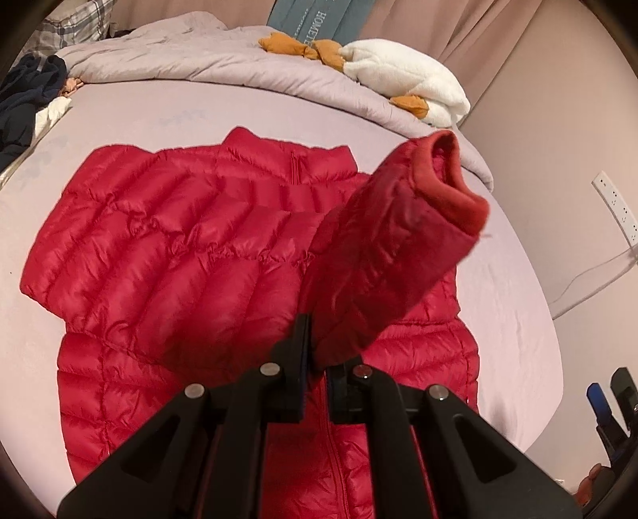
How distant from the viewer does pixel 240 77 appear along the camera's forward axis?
44.1cm

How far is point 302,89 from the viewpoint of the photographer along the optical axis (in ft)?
1.618

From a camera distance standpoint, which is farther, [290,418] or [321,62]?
[321,62]

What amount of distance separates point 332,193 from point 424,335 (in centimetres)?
19.3

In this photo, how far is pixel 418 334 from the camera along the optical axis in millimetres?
217

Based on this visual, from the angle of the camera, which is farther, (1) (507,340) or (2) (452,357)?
(1) (507,340)

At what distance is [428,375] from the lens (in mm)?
195

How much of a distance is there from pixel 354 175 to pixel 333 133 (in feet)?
0.639

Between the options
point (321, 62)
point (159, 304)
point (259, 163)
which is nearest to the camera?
point (159, 304)

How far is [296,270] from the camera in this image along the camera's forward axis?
18.8cm

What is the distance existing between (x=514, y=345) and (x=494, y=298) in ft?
0.319

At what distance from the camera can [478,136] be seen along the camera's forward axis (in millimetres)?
1101

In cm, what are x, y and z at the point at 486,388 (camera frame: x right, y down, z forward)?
(22.4, 16.9, 23.8)

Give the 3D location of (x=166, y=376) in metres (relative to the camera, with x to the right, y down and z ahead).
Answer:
(-0.101, 0.076, 0.126)

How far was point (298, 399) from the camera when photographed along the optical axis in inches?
2.72

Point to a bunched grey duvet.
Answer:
[207,60]

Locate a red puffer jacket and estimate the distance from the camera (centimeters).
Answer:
(167, 255), 16.5 centimeters

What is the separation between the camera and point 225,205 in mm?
208

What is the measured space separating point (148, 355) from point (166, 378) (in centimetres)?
2.0
